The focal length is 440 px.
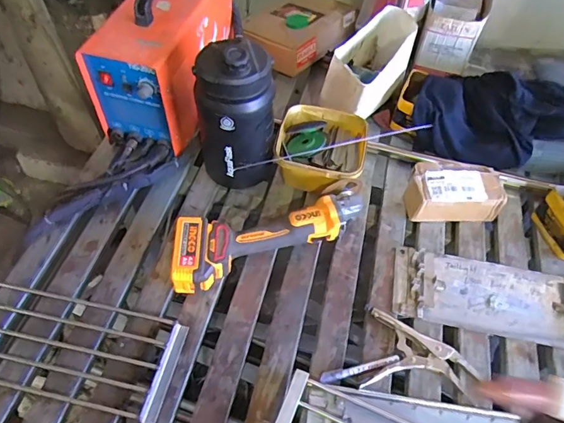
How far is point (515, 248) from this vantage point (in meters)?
0.832

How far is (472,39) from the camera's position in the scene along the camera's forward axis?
3.271ft

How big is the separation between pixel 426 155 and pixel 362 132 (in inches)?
6.09

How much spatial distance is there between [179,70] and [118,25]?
0.400 feet

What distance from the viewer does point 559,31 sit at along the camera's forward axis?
3.852ft

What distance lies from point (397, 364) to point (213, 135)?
1.599ft

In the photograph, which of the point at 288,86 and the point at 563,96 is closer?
the point at 563,96

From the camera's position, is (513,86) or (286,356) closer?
(286,356)

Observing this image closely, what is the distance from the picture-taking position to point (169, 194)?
34.23 inches

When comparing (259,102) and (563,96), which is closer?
(259,102)

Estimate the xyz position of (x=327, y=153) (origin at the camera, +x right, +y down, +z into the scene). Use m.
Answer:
(0.089, -0.114, 0.858)

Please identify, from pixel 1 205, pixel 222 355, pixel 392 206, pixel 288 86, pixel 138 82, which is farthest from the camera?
pixel 1 205

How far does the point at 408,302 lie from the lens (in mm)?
750

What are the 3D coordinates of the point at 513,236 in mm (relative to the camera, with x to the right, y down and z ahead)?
(450, 48, 850)

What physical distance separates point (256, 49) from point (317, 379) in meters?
0.525

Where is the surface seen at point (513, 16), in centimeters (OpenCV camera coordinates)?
(62.7, -52.7, 118.3)

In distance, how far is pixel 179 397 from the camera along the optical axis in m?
0.659

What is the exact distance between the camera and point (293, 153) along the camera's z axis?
0.844 meters

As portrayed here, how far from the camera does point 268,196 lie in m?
0.883

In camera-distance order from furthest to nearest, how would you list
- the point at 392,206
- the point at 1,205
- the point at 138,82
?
1. the point at 1,205
2. the point at 392,206
3. the point at 138,82

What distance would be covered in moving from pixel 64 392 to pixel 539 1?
1383 millimetres

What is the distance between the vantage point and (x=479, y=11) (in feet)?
3.431

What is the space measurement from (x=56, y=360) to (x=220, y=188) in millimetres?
408
